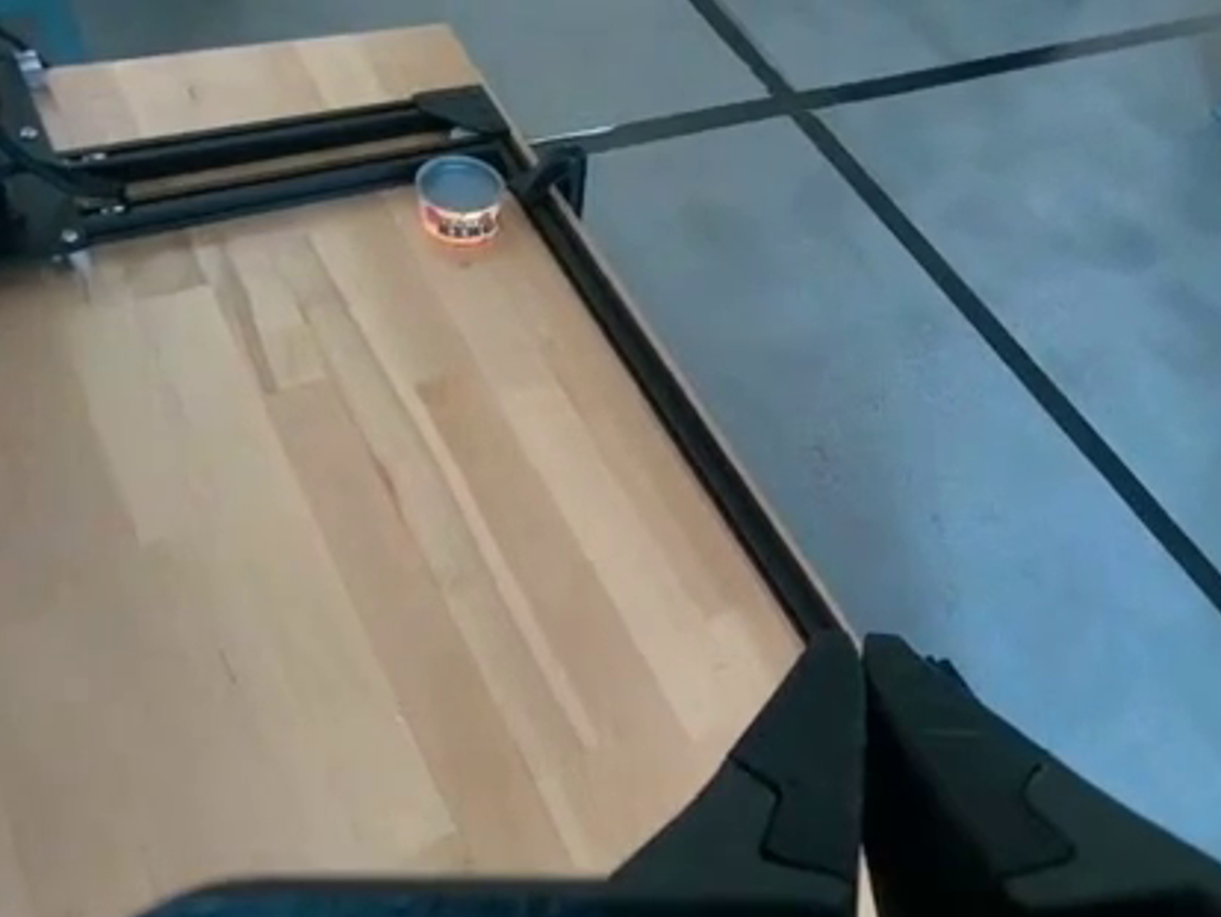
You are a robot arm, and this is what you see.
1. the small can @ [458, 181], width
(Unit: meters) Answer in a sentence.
The real-world width of the small can @ [458, 181] is close to 0.059 metres.
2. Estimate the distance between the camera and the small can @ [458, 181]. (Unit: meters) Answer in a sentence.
The distance between the lens and the small can @ [458, 181] is 0.736 metres.
